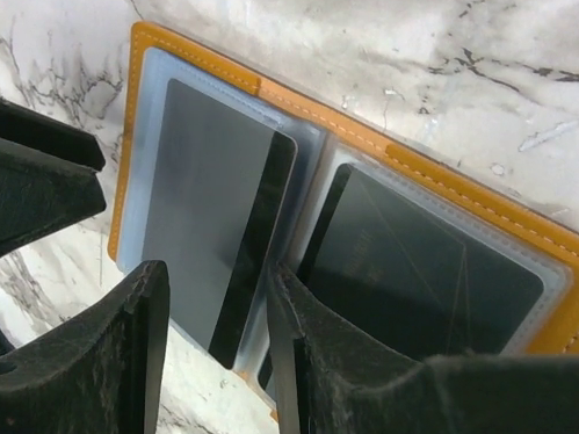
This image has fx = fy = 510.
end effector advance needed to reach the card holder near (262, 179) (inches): 0.9
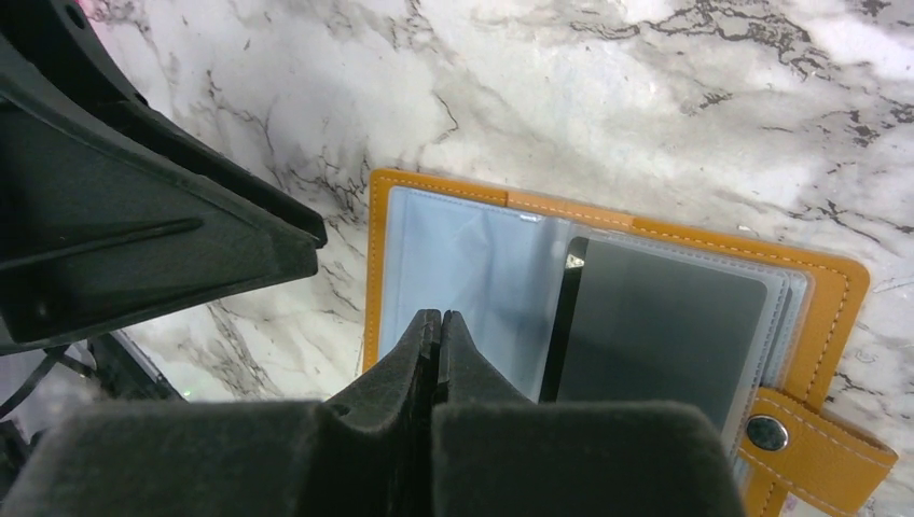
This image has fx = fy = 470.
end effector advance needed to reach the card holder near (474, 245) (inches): 1.4
